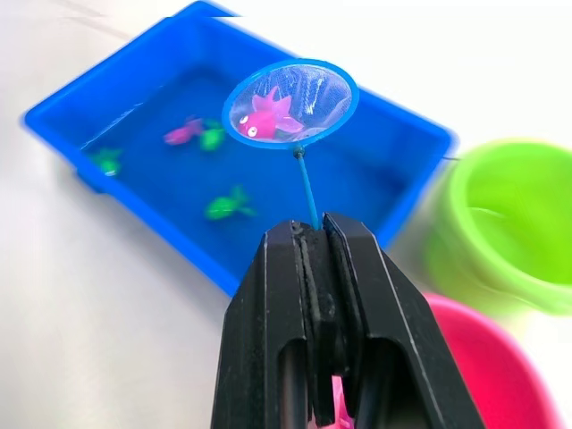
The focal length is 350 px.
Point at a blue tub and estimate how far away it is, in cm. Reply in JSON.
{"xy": [177, 71], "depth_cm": 35.2}
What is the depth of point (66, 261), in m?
0.275
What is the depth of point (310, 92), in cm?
19.6
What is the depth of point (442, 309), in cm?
18.3
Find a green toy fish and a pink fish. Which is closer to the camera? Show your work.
Green toy fish: at (211, 138), depth ≈ 30.9 cm
Pink fish: at (271, 116), depth ≈ 19.5 cm
Compare the depths: 19.5 < 30.9
Closer to the camera: pink fish
